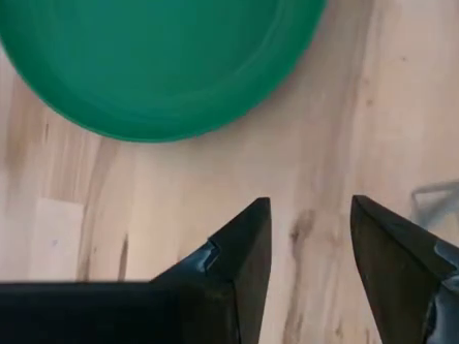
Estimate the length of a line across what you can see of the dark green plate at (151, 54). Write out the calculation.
Real size: about 21.6 cm
Edges: (10, 58), (298, 58)
Size in pixels = 298 - 10 = 288 px
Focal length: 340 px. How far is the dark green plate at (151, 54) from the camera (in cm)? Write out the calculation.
Depth = focal length * real size / size in pixels = 340 * 21.6 / 288 = 25.5 cm
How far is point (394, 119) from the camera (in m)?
0.253
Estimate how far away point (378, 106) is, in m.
0.253
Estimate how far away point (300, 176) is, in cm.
26.4
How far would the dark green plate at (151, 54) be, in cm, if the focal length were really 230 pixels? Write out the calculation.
Depth = focal length * real size / size in pixels = 230 * 21.6 / 288 = 17.2 cm
